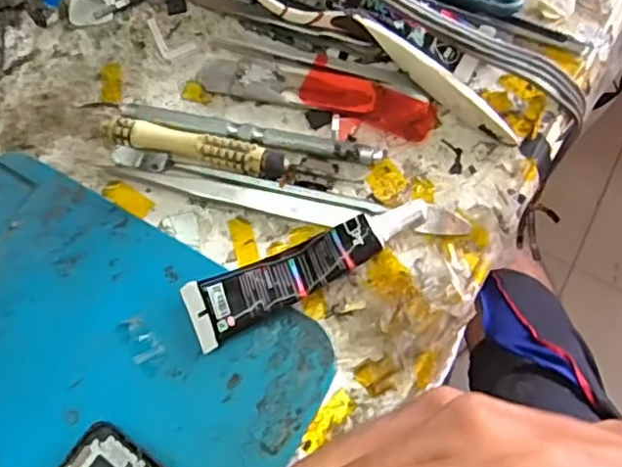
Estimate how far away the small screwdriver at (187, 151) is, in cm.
29.4
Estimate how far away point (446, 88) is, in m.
0.295
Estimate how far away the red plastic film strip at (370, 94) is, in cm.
30.5
